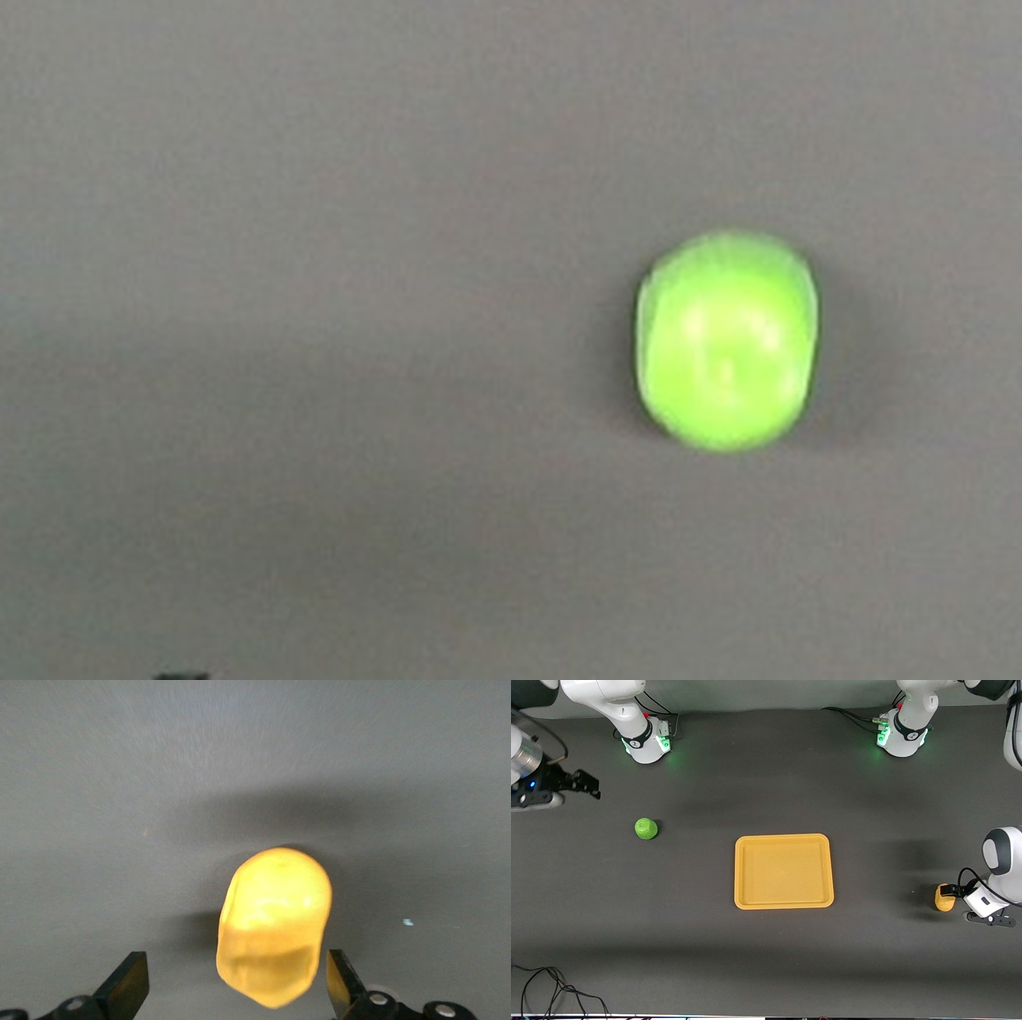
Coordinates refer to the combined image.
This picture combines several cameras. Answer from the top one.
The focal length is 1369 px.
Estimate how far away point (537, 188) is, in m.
0.534
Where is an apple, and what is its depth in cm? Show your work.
Position in the image: (727, 340)
Endpoints: (726, 230), (726, 453)
Apparent size = 453 - 230 = 223 px
True size ≈ 8.6 cm
Depth = focal length × true size / apparent size = 1369 × 8.6 / 223 = 52.8 cm
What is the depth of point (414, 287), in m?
0.545
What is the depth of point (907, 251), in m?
0.534
